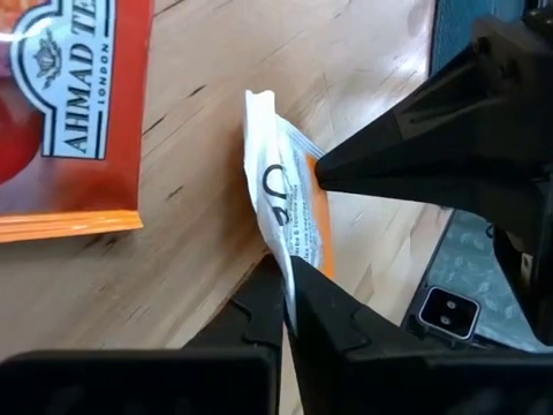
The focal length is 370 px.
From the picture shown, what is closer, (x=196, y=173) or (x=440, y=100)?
(x=196, y=173)

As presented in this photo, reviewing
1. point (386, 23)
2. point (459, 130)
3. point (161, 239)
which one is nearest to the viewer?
point (161, 239)

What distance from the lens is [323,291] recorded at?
81 mm

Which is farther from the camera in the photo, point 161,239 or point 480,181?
point 480,181

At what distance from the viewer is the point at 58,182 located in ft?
0.237

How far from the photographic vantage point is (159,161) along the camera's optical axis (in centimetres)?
9.3

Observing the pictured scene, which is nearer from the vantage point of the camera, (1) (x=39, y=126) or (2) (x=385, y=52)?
(1) (x=39, y=126)

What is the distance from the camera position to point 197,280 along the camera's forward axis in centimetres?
11.4

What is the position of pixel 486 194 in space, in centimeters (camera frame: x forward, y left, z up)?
(14.0, -7.6, 0.5)

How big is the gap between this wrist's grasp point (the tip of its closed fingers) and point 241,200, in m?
0.030

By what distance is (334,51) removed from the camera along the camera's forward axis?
146 mm

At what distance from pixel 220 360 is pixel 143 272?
0.230 ft

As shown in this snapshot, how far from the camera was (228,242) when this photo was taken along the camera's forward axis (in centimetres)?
12.2

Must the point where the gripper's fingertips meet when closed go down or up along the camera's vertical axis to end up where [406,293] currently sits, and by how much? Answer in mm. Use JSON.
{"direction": "down", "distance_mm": 54}

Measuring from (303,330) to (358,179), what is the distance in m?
0.076

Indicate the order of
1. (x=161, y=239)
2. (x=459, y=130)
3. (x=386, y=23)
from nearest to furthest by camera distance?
(x=161, y=239), (x=459, y=130), (x=386, y=23)

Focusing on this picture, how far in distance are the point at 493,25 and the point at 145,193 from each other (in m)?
0.122

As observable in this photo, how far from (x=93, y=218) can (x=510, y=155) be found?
125mm

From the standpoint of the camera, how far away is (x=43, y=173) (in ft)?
0.228

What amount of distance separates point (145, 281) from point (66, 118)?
0.047 metres

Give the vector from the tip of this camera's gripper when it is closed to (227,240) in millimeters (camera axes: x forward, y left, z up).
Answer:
(12, 20, 10)

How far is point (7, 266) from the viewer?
0.070 m

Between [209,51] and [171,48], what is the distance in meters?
0.012

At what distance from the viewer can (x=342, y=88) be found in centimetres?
15.7

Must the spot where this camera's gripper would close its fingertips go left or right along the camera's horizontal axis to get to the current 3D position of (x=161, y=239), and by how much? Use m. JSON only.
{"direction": "left", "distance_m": 0.035}

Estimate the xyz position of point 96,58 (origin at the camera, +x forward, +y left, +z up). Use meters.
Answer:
(0.072, 0.036, 0.030)

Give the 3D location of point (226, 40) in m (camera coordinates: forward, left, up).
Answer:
(0.102, 0.014, 0.046)
